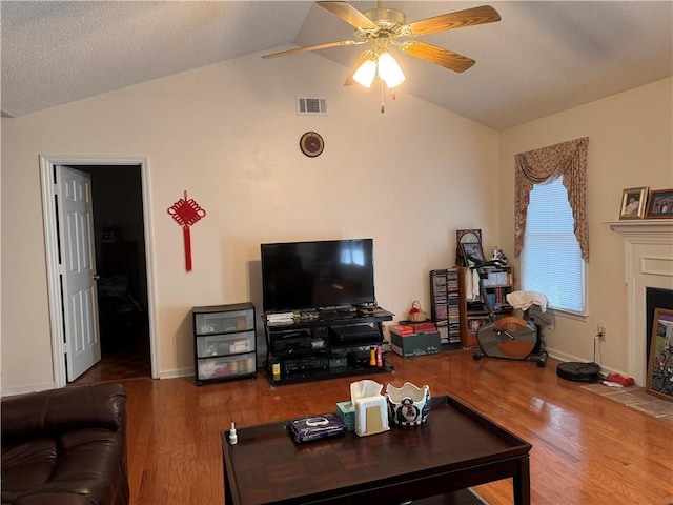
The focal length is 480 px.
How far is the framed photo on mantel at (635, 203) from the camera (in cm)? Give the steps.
Edges: (633, 187), (633, 219)
Real size ≈ 25.7 cm
Size in pixels = 219 - 187 = 32 px
Depth = focal length * real size / size in pixels = 480 * 25.7 / 32 = 385.5 cm
